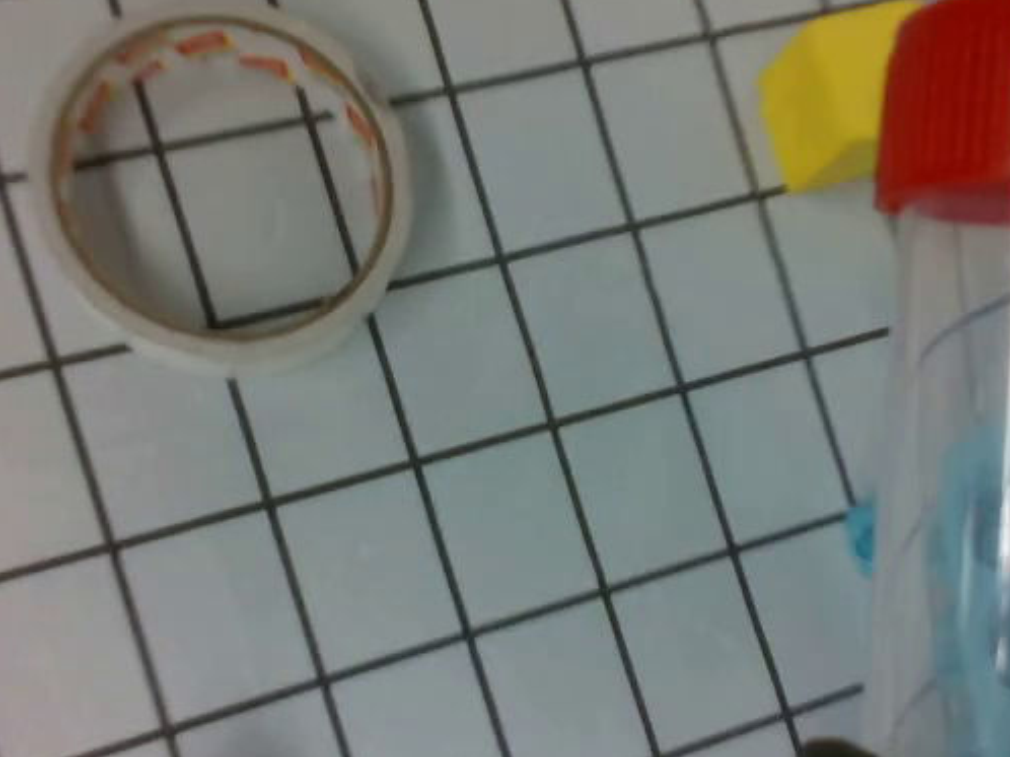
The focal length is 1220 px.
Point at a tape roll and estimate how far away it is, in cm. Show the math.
Location: (161, 39)
Edges: (28, 176), (410, 203)
Size in the image = √((410 − 28)² + (203 − 176)²) = 383 px
True size ≈ 10.6 cm
Distance = focal length × true size / size in the image = 1220 × 10.6 / 383 = 33.8 cm
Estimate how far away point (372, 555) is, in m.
0.353
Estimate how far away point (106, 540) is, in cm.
33.8
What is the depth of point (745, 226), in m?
0.401
